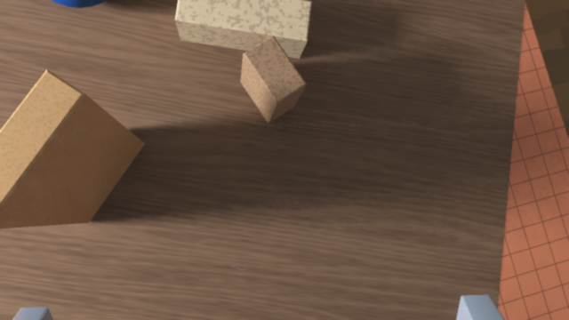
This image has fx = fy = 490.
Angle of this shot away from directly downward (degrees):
9°
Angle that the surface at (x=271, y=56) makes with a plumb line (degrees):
90°
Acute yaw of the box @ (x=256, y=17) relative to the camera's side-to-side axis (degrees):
7°
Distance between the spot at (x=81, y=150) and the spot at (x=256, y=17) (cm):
12 cm
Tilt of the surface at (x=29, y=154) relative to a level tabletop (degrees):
1°
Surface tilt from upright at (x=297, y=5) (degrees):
90°
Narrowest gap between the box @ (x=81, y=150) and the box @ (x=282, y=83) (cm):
7 cm
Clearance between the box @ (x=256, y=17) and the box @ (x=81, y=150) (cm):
6 cm
